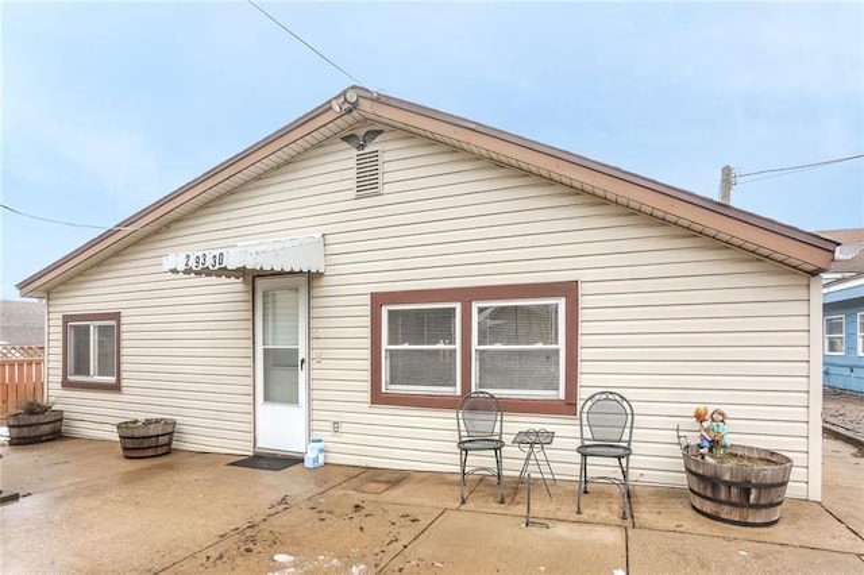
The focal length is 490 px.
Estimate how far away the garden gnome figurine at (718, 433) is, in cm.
393.6
